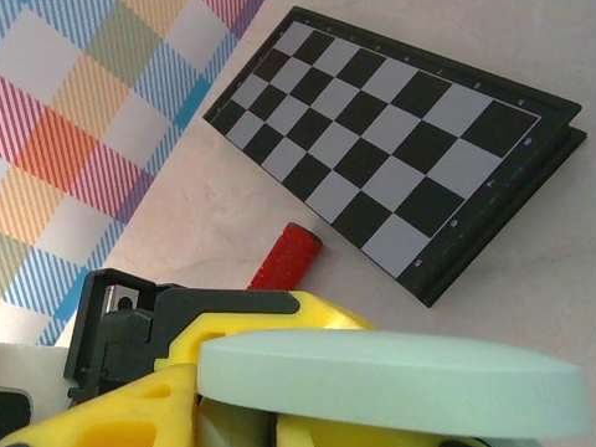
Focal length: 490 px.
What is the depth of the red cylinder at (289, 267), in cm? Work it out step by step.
Real size ≈ 3.9 cm
Edge pixels: (269, 253), (303, 276)
Size in the image = √((303 − 269)² + (276 − 253)²) = 41 px
Distance from the camera = focal length × real size / size in the image = 490 × 3.9 / 41 = 46.6 cm
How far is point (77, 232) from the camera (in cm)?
71.7
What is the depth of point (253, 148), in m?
0.535
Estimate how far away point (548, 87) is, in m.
0.406
